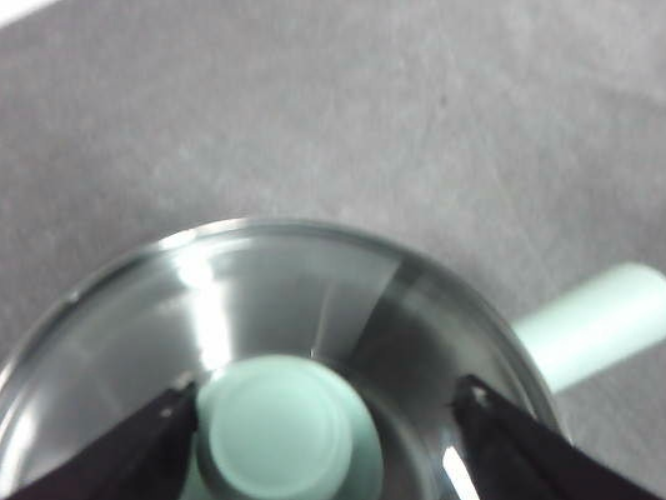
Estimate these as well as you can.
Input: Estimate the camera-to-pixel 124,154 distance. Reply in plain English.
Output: Pixel 124,154 appears at a camera distance of 377 millimetres.
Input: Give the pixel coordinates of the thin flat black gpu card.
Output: I don't see the thin flat black gpu card anywhere in the frame.
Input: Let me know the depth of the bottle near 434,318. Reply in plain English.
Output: I can't see the bottle here.
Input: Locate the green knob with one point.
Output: 280,441
